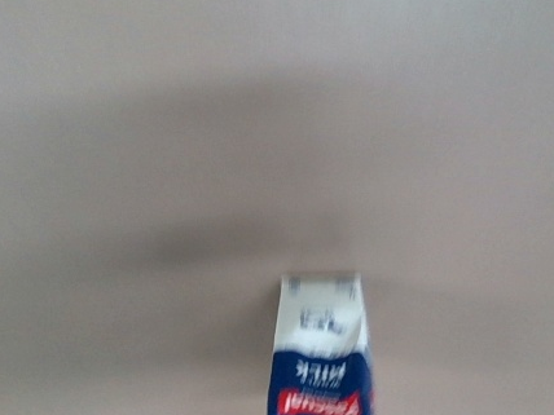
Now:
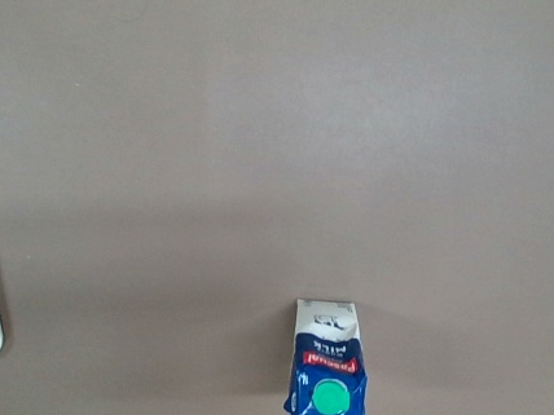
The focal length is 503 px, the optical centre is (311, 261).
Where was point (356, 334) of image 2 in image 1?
[361, 337]
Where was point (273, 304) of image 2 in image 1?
[252, 285]
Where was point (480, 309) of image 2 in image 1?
[540, 269]
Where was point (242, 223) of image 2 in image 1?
[191, 187]
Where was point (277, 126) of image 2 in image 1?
[215, 36]
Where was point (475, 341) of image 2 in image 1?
[533, 310]
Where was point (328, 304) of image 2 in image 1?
[322, 286]
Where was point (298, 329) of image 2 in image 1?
[277, 340]
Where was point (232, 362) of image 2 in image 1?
[212, 362]
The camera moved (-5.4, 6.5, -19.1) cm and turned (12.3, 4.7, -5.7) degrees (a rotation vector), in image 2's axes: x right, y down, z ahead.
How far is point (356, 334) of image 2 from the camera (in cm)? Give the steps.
Match in image 1: (361, 337)
Lens distortion: small
With the camera's turn undone = (361, 337) rotated by (-12.3, -4.7, 5.7) degrees = (307, 455)
Parallax in y = 455 − 334 = 121 px
Pixels from centre = 455 − 261 = 194 px
Depth = (focal length × move down − pixels from centre × move ahead) ÷ parallax = (503 × 6.5 − 194 × (-19.1)) ÷ 121 = (3269.5 − (-3705.4)) ÷ 121 = 6974.9 ÷ 121 = 57.6 cm
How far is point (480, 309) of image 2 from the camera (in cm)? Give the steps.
Match in image 1: (540, 269)
Lens distortion: small
With the camera's turn undone = (540, 269) rotated by (-12.3, -4.7, 5.7) degrees = (491, 398)
Parallax in y = 398 − 309 = 89 px
Pixels from centre = 398 − 261 = 137 px
Depth = (focal length × move down − pixels from centre × move ahead) ÷ parallax = (503 × 6.5 − 137 × (-19.1)) ÷ 89 = (3269.5 − (-2616.7)) ÷ 89 = 5886.2 ÷ 89 = 66.1 cm
